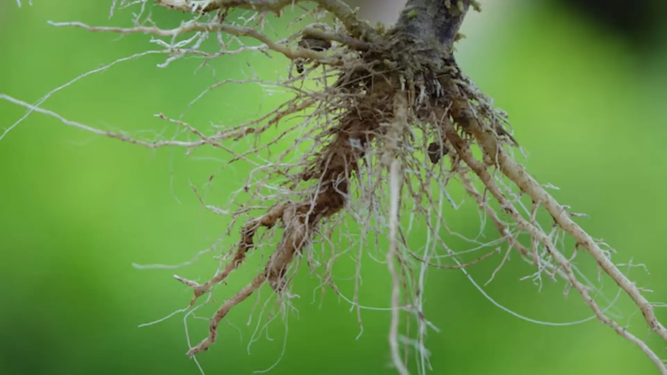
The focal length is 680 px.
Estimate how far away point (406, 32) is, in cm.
22.8
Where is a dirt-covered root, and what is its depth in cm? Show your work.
Pixel: (309, 207)
Endpoints: (189, 355), (393, 86)
Size in the image = √((393 − 189)² + (355 − 86)²) = 338 px
True size ≈ 12.0 cm
Depth = focal length × true size ÷ size in the image = 680 × 12.0 ÷ 338 = 24.1 cm
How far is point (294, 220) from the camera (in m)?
0.242
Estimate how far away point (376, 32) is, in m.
0.231
